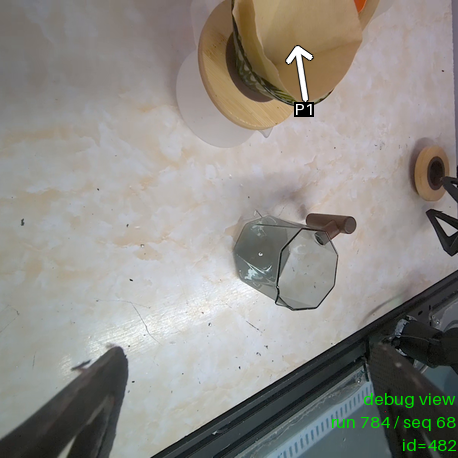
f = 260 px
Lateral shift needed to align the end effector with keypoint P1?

right 4.4 centimeters

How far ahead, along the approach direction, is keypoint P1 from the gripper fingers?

18.7 centimeters

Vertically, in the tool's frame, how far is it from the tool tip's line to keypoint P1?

up 11.0 centimeters

